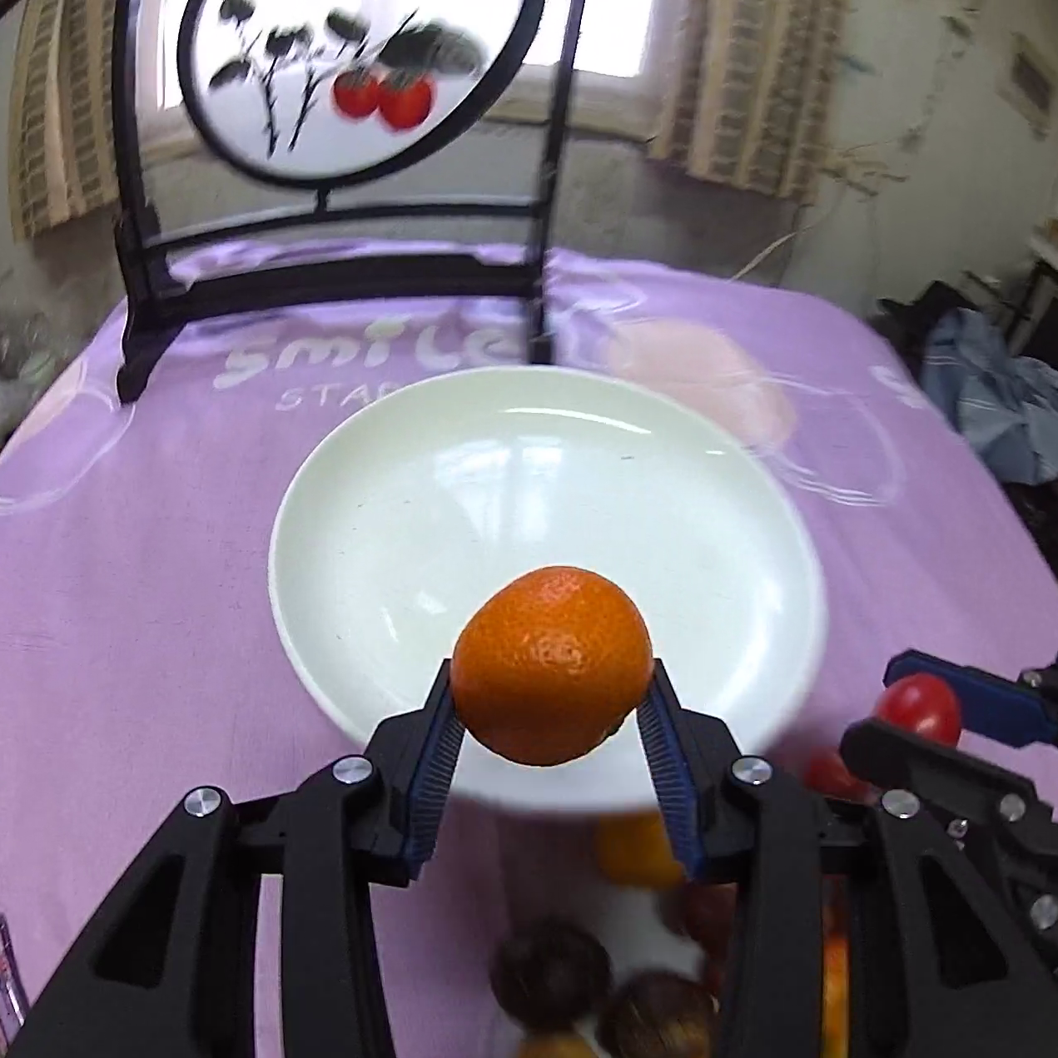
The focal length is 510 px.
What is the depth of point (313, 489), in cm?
22.9
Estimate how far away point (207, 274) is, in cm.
39.3
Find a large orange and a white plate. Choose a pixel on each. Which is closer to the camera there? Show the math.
Large orange: pixel (550, 667), depth ≈ 9.4 cm
White plate: pixel (463, 483), depth ≈ 27.4 cm
Depths: 9.4 < 27.4
Answer: large orange
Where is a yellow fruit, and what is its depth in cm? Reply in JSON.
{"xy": [633, 854], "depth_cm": 14.7}
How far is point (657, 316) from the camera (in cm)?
42.4
